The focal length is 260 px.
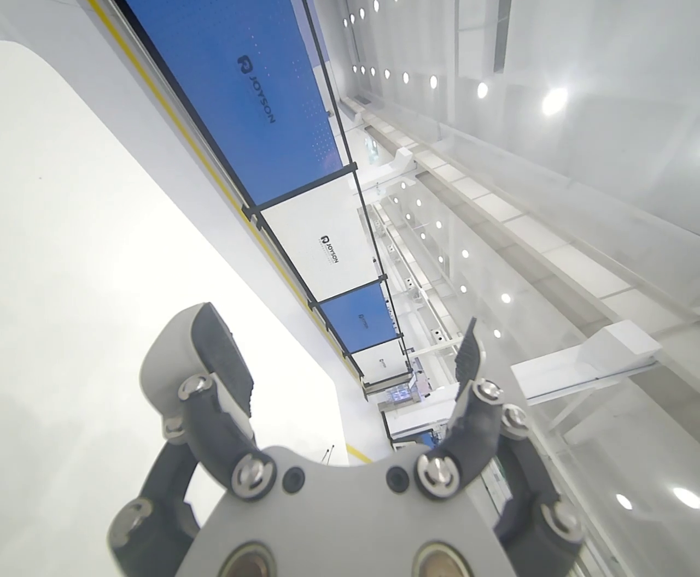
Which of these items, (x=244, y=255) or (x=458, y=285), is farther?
(x=458, y=285)

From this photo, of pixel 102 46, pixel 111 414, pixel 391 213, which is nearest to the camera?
pixel 111 414

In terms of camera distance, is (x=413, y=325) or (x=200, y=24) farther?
(x=413, y=325)

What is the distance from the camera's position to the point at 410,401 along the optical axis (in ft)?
14.219

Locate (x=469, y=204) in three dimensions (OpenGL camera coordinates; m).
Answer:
(2.467, 2.017, -4.904)

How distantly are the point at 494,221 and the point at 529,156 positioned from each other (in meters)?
1.046

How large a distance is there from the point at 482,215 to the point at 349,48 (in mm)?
7579

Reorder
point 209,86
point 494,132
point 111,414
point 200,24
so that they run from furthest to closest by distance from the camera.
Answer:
point 494,132 > point 209,86 > point 200,24 > point 111,414

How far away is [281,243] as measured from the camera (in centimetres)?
239.7

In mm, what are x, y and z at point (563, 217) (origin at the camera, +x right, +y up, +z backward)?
(3354, 1354, -3770)

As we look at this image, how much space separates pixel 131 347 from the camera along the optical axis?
26.7cm

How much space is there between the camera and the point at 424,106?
5842 mm

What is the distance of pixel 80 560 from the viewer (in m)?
0.166

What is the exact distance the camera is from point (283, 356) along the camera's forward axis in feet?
2.048

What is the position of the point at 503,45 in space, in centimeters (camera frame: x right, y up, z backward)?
(232.6, 385.8, -353.9)

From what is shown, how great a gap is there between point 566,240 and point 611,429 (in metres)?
2.891

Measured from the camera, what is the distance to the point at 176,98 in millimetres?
1732

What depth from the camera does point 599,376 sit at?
3171 millimetres

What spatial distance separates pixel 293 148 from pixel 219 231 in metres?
0.953

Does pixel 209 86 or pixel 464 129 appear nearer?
pixel 209 86

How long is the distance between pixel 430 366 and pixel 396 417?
1.889m

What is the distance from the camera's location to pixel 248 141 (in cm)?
196.3

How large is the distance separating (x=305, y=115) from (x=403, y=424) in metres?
4.292
